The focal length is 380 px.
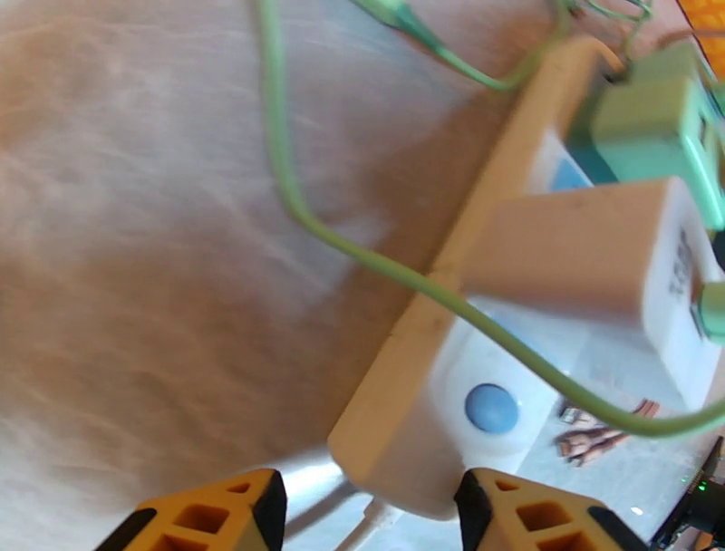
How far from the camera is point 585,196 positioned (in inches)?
2.71

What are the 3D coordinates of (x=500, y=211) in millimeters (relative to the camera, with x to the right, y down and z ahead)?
(34, -20, 93)

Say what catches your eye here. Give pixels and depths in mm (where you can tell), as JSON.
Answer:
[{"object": "white plug", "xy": [579, 244], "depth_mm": 65}, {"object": "green plug", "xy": [652, 127], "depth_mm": 70}, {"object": "blue button", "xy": [492, 407], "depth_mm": 94}, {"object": "green cable", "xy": [290, 191]}]

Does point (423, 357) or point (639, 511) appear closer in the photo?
point (423, 357)

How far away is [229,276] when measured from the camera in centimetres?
9.8

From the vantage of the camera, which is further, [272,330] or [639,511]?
[639,511]

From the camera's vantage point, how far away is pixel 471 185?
0.12 m

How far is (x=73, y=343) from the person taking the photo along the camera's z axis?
0.08 meters

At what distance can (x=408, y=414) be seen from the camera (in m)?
0.09

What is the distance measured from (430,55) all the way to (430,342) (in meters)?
0.10

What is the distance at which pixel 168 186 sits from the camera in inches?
3.55

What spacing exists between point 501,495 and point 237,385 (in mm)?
74

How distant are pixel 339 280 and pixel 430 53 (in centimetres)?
8.6

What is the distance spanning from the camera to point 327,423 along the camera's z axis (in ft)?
0.36

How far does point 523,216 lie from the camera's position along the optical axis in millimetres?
84

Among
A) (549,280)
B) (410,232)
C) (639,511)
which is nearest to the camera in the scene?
(549,280)

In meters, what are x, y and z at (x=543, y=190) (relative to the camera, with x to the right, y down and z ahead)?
(0.051, -0.029, 0.100)

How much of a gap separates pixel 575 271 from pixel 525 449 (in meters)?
0.06
